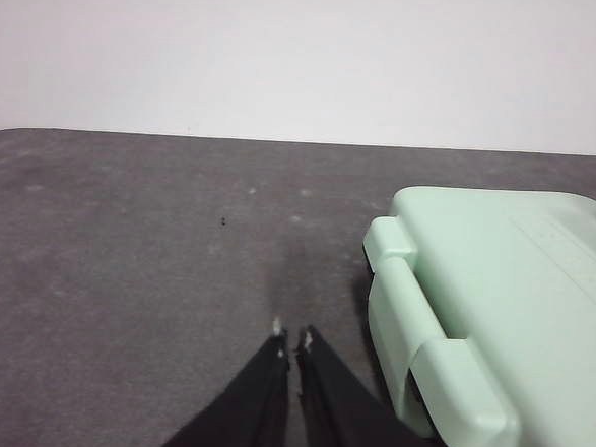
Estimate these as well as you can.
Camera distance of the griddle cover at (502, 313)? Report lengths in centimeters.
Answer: 22.1 centimetres or so.
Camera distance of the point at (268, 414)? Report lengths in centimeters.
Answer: 8.4 centimetres or so.
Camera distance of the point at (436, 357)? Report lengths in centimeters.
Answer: 20.6 centimetres or so.
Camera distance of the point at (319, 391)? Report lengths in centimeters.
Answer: 8.7 centimetres or so.
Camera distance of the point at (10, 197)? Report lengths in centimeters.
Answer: 48.0 centimetres or so.
